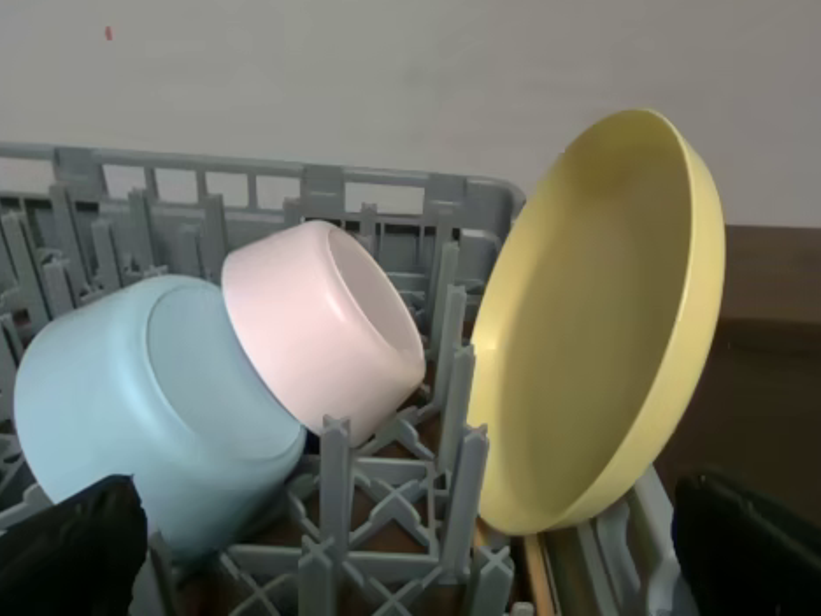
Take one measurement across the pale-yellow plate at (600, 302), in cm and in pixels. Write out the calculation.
Physical size: about 16.3 cm
Opposite edges: (526, 532), (664, 119)
Size in pixels = sqrt((664 - 526)^2 + (532 - 119)^2) = 435 px
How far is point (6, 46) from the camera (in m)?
0.502
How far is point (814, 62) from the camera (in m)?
0.574
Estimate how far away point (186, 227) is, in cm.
43.7
